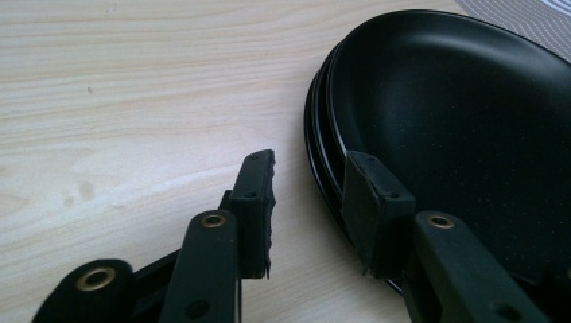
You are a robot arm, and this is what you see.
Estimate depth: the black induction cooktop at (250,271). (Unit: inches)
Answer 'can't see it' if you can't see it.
can't see it
Ranking pixel (322,279) and the black plates at (465,115) by distance from the camera, which comes out farther? Answer 'can't see it' if you can't see it.
black plates at (465,115)
What's the straight distance from pixel (209,154) over to pixel (438,220) in inches?
5.3
So how far away from us is pixel (381,264) in this picture in inches?
3.1
